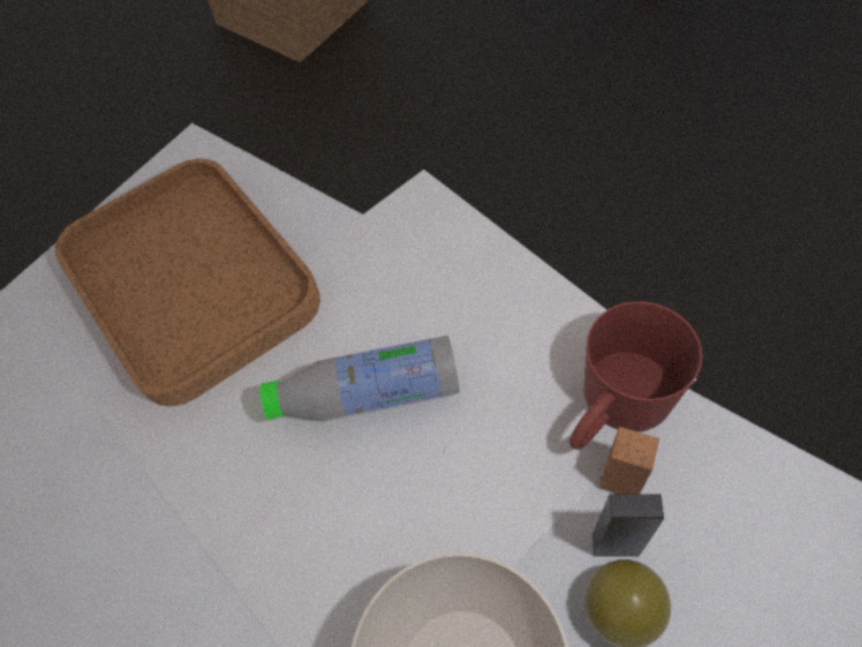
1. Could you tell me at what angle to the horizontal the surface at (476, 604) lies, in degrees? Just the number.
59
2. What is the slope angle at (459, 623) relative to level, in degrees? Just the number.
0
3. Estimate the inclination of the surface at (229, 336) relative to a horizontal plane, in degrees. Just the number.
0
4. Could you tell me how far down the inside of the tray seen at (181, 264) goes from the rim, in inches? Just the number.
0.7
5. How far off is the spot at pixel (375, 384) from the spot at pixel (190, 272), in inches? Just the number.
9.2
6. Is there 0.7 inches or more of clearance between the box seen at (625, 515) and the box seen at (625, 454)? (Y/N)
Y
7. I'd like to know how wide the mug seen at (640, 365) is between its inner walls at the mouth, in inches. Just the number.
3.2
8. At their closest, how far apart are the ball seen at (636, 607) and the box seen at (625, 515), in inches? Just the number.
0.4
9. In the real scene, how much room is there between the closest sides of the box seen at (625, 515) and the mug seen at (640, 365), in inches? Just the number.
2.1
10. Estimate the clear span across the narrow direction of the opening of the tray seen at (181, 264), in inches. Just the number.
6.5
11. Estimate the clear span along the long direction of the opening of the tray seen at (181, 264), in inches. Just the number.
8.5
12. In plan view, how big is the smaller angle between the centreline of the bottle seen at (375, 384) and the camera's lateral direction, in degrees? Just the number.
11
